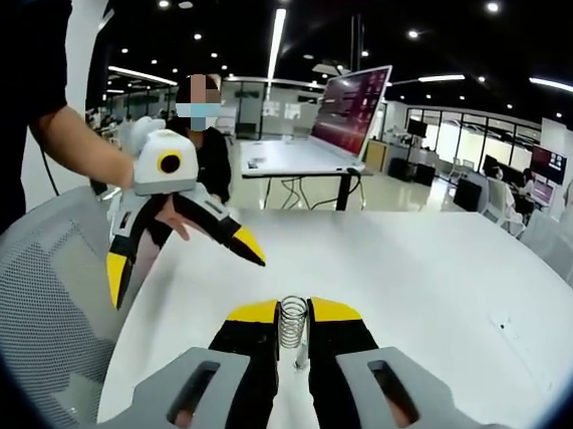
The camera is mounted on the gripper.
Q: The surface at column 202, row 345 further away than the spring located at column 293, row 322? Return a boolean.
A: true
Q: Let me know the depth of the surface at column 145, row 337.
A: 18.5 centimetres, roughly.
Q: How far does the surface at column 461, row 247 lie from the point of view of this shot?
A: It's about 44.6 centimetres away.
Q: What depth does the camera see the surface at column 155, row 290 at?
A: Somewhere near 26.0 centimetres.
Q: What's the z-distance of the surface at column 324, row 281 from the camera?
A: I'd estimate 32.9 centimetres.
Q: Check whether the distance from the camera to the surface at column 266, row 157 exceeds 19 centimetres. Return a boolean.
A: true
